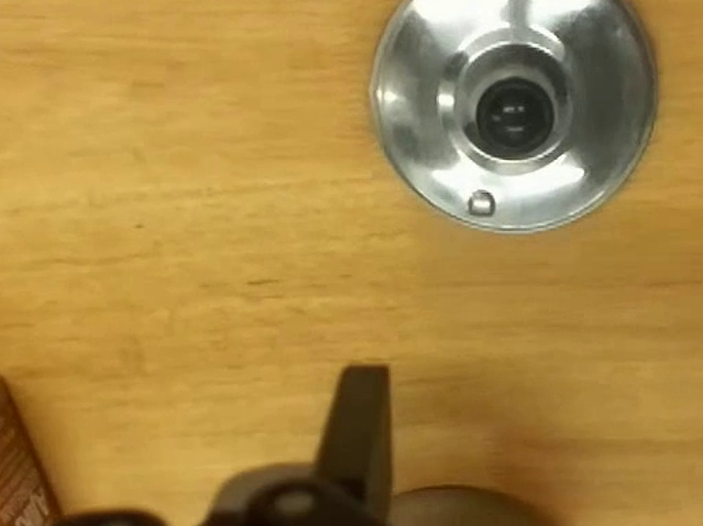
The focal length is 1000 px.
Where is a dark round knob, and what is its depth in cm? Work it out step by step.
Pixel: (516, 112)
Edge pixels: (515, 78), (515, 157)
Size in pixels = 157 − 78 = 79 px
Physical size ≈ 2.6 cm
Depth = focal length × physical size ÷ size in pixels = 1000 × 2.6 ÷ 79 = 32.9 cm
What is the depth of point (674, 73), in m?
0.34
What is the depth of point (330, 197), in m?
0.36
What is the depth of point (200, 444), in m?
0.40
